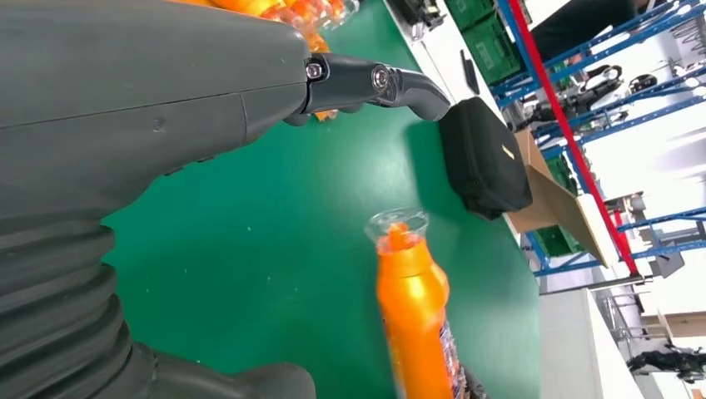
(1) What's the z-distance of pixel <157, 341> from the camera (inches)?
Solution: The camera sees pixel <157, 341> at a depth of 8.9 inches.
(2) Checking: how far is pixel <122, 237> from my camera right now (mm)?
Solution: Measured from the camera, pixel <122, 237> is 234 millimetres away.
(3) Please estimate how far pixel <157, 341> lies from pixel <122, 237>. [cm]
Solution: Pixel <157, 341> and pixel <122, 237> sit about 7.1 centimetres from each other.
